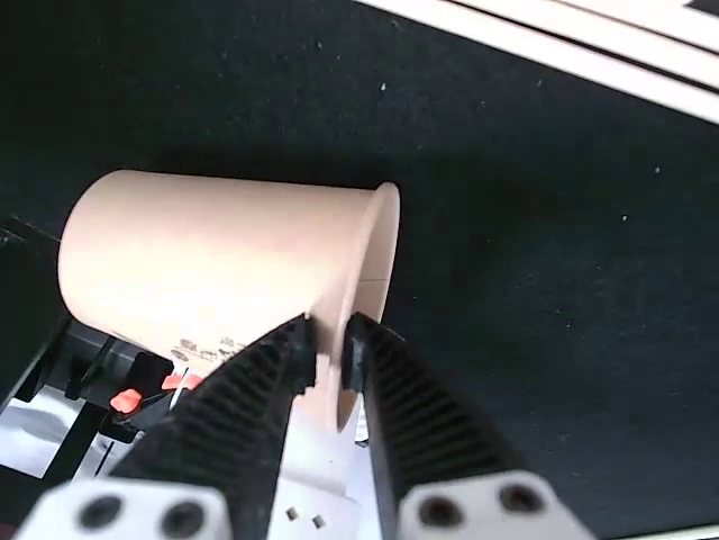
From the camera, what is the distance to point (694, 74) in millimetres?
117

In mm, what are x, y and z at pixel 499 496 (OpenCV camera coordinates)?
(22, 35, 77)

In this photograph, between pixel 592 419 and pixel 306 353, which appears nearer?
pixel 306 353

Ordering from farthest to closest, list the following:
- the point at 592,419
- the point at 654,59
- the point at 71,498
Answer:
the point at 592,419
the point at 654,59
the point at 71,498

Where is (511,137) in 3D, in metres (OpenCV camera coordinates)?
(0.043, -0.034, 0.138)

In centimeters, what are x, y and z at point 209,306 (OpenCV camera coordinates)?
(-4.0, 1.2, 14.3)

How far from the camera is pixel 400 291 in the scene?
0.629ft

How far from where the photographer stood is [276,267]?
0.134 meters

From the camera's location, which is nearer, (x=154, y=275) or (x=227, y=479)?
(x=227, y=479)

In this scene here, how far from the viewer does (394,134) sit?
143mm

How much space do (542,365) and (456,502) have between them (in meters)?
0.149

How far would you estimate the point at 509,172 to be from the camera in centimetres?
14.6

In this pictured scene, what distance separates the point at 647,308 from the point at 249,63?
6.00 inches

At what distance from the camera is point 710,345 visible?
186 millimetres

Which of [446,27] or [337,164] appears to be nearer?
[446,27]

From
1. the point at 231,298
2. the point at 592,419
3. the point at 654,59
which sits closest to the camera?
the point at 654,59

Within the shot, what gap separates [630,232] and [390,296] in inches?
3.25

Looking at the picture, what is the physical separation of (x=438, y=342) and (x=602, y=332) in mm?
62

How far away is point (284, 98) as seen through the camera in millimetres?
140

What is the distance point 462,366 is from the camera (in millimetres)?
222

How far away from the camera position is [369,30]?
0.404ft

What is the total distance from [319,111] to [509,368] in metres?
0.137
